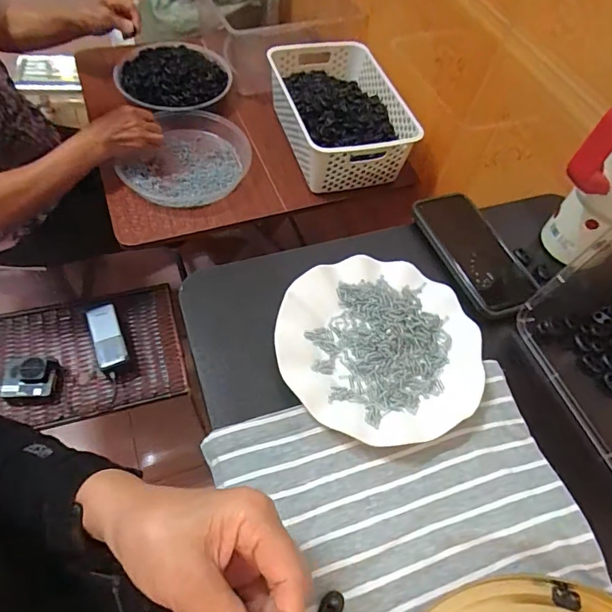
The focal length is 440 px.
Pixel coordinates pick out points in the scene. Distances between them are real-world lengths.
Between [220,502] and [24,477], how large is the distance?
15.8 centimetres

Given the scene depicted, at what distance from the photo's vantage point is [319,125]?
791 mm

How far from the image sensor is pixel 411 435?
1.184 ft

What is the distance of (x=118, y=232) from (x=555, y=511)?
0.706m

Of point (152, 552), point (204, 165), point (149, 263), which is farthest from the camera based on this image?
point (149, 263)

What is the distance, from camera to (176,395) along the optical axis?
0.816m

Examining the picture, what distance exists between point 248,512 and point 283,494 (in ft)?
0.360

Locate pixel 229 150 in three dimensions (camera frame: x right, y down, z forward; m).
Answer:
(-0.148, -0.302, 0.860)

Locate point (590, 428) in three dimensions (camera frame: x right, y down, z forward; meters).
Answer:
(0.259, 0.112, 0.403)

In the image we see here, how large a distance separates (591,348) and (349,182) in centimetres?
50.6

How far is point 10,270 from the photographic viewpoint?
0.953 meters

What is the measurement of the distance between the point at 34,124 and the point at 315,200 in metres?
0.573

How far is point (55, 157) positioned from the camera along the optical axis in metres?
0.702

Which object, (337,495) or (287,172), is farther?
(287,172)

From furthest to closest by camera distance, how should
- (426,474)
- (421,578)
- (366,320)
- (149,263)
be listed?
(149,263) → (366,320) → (426,474) → (421,578)

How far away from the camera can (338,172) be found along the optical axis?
779 millimetres

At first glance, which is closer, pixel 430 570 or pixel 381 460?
pixel 430 570

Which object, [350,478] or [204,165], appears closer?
[350,478]

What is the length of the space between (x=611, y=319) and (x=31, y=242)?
3.301 feet

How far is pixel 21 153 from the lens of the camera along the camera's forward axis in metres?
0.816

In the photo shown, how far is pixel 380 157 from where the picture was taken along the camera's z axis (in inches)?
30.48

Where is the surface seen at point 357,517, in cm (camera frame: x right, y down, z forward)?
(3.9, 16.2, 34.0)

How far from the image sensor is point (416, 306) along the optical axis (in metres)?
0.435
